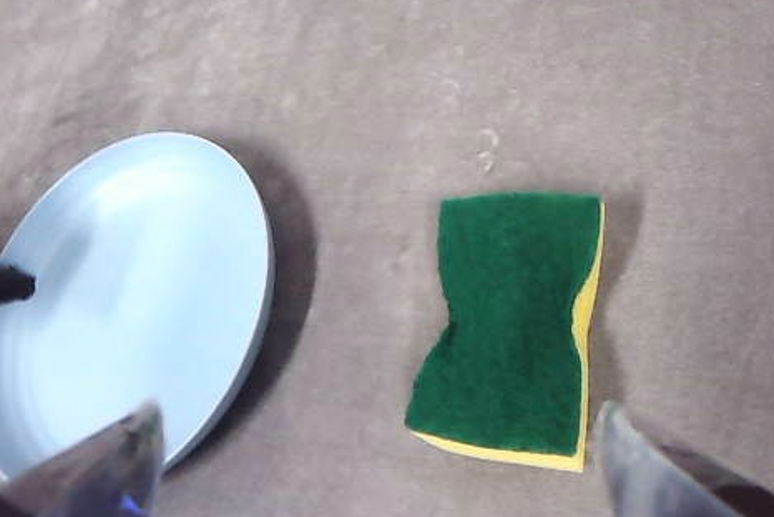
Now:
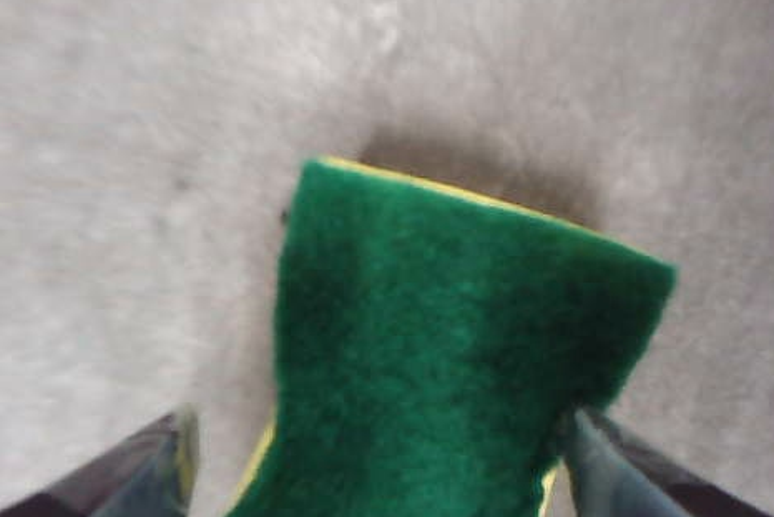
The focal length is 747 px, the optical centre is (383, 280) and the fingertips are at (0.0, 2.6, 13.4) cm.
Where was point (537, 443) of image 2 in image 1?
[557, 290]
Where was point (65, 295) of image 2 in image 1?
[358, 304]
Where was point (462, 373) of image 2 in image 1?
[515, 266]
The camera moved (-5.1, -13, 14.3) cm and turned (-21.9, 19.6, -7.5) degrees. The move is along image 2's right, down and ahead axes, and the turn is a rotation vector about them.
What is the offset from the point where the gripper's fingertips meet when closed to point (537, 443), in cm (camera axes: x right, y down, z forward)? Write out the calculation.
Same point in image 1: (557, 290)
Lens distortion: small
Corrected for the turn = (557, 290) rotated by (21.9, -19.6, 7.5) degrees = (315, -1)
Shift in y = -1 - 443 = -444 px
Pixels from centre = -1 - 280 = -281 px
Depth = (focal length * move down - pixels from centre * move ahead) / shift = (747 * (-13) - (-281) * 14.3) / (-444) = (-9711 - (-4018.3)) / (-444) = -5692.7 / (-444) = 12.8 cm
Right of the camera = (x - centre x) * depth / focal length = (537 - 383) * 12.8 / 747 = 2.6 cm
Down from the camera = (y - centre y) * depth / focal length = (443 - 280) * 12.8 / 747 = 2.8 cm
From the fingertips = (right, down, depth) - fingertips = (2.6, 2.8, 12.8) - (0.0, 2.6, 13.4) = (2.6, 0.2, -0.6) cm
Is that point where the fingertips would close? maybe
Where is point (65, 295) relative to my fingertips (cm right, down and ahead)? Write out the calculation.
Same point in image 1: (358, 304)
Lens distortion: small
Corrected for the turn = (358, 304) rotated by (21.9, -19.6, 7.5) degrees = (92, -28)
Shift in y = -28 - 295 = -323 px
Pixels from centre = -28 - 280 = -308 px
Depth = (focal length * move down - pixels from centre * move ahead) / shift = (747 * (-13) - (-308) * 14.3) / (-323) = (-9711 - (-4404.4)) / (-323) = -5306.6 / (-323) = 16.4 cm
Right of the camera = (x - centre x) * depth / focal length = (65 - 383) * 16.4 / 747 = -7.0 cm
Down from the camera = (y - centre y) * depth / focal length = (295 - 280) * 16.4 / 747 = 0.3 cm
From the fingertips = (right, down, depth) - fingertips = (-7.0, 0.3, 16.4) - (0.0, 2.6, 13.4) = (-7.0, -2.3, 3.0) cm
Is that point where the fingertips would close? no
